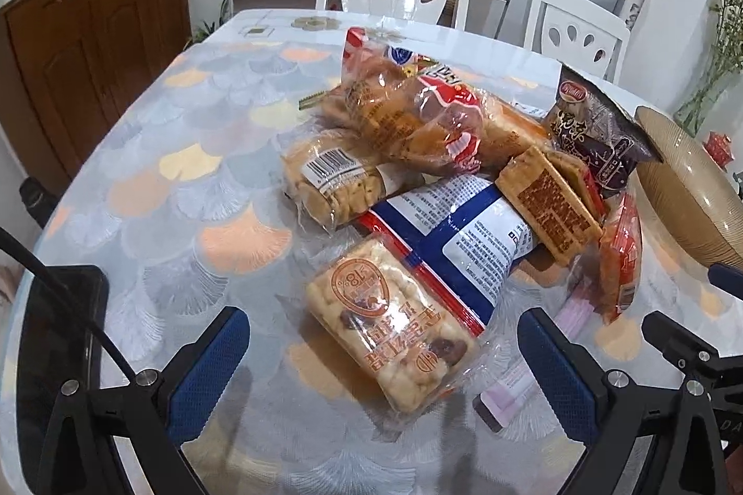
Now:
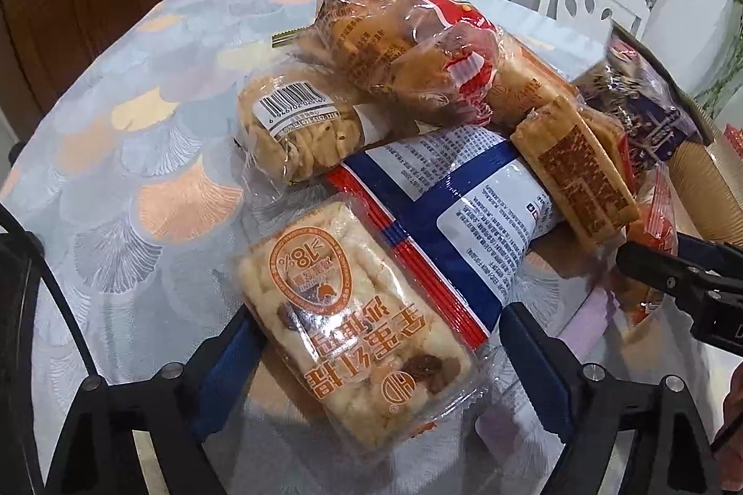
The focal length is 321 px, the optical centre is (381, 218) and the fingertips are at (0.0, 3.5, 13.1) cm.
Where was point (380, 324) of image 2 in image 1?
[410, 320]
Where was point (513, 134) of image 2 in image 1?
[497, 179]
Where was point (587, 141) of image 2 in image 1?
[554, 180]
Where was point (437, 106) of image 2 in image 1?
[439, 165]
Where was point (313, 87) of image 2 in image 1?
[345, 153]
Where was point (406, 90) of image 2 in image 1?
[417, 157]
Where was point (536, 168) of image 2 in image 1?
[515, 204]
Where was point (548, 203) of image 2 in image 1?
[526, 230]
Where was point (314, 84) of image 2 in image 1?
[345, 150]
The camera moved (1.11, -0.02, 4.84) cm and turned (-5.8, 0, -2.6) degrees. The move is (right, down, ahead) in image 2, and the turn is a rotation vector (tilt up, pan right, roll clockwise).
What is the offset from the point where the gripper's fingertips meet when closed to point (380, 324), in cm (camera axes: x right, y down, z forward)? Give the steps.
Same point in image 1: (410, 320)
Lens distortion: small
Without the rotation = (410, 320) rotated by (5.8, 0, 2.6) degrees = (405, 286)
Disparity in y = 286 - 324 = -38 px
Pixels from centre = 286 - 218 = 68 px
Depth = (focal length * move down - pixels from centre * move ahead) / disparity = (321 * (-0.02) - 68 * 4.84) / (-38) = (-6.42 - 329.12) / (-38) = -335.54 / (-38) = 8.8 cm
Right of the camera = (x - centre x) * depth / focal length = (380 - 381) * 8.8 / 321 = 0.0 cm
Down from the camera = (y - centre y) * depth / focal length = (324 - 218) * 8.8 / 321 = 2.9 cm
From the fingertips = (right, down, depth) - fingertips = (0.0, 2.9, 8.8) - (0.0, 3.5, 13.1) = (0.0, -0.6, -4.3) cm
Between the fingers? maybe
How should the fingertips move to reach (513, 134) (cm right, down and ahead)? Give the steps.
Same point in image 1: (497, 179)
Lens distortion: too large to triangulate
Depth ≈ 14.4 cm
Right of the camera ≈ 6.4 cm
Down from the camera ≈ -4.1 cm
From the fingertips = (right, down, depth) - fingertips = (6.4, -4.1, 14.4) - (0.0, 3.5, 13.1) = (6.4, -7.6, 1.3) cm
Between the fingers? no
